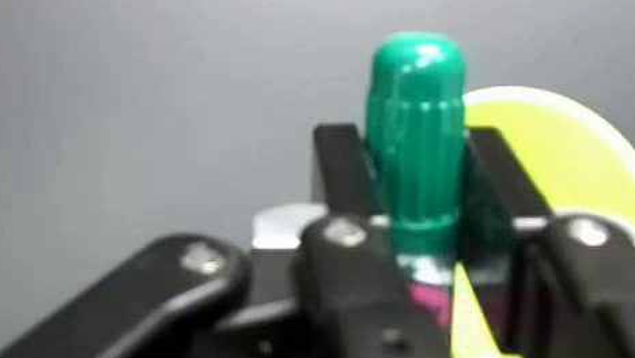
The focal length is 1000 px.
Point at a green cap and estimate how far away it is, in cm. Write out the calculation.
Position in the image: (414, 129)
Edge pixels: (409, 255), (418, 33)
Apparent size = √((418 − 409)² + (255 − 33)²) = 222 px
Real size ≈ 3.6 cm
Depth = focal length × real size ÷ apparent size = 1000 × 3.6 ÷ 222 = 16.2 cm
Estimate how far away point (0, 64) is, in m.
0.38
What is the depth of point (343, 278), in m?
0.12
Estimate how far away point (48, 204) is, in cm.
36.0
